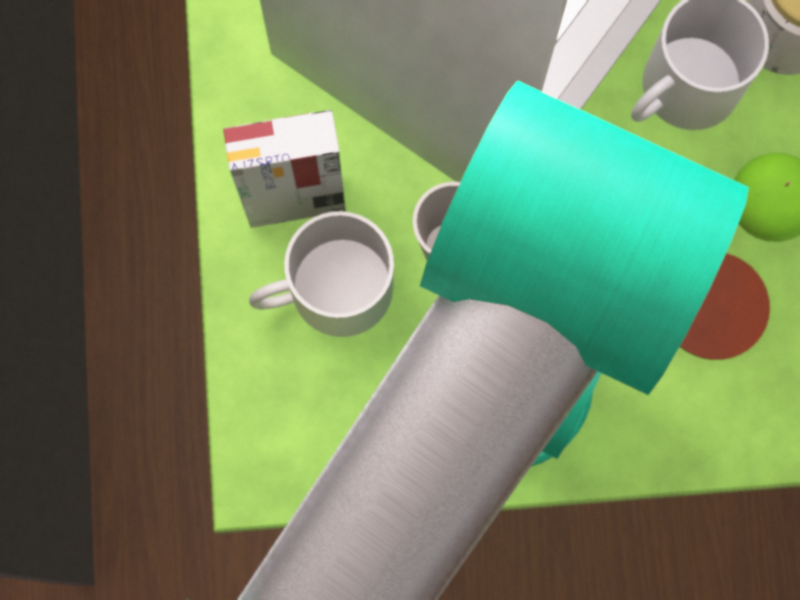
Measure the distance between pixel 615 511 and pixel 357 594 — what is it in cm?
128.3

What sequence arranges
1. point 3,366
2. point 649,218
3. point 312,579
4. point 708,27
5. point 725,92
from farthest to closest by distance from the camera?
point 3,366 > point 708,27 > point 725,92 > point 312,579 > point 649,218

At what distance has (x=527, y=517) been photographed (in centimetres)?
194.8

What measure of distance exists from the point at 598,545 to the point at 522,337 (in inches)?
51.90

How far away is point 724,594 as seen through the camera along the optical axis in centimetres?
192.8

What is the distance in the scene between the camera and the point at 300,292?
131.4 centimetres

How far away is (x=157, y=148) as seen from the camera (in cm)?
205.4

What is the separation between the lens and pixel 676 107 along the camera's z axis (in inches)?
51.67

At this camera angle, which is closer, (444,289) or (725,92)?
(444,289)

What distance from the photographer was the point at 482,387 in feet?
2.239

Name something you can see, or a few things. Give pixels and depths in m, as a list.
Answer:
- mug (705, 58): 1.364 m

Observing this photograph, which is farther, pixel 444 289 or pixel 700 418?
pixel 700 418

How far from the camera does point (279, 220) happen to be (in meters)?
1.323

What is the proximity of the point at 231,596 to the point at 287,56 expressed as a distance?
85.1 cm

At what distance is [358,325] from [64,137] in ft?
2.728

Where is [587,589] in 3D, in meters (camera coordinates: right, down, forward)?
(0.245, 0.378, 1.928)

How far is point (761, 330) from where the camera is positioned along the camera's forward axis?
4.295ft

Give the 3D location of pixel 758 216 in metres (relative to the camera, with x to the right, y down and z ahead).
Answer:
(0.309, -0.072, 1.275)
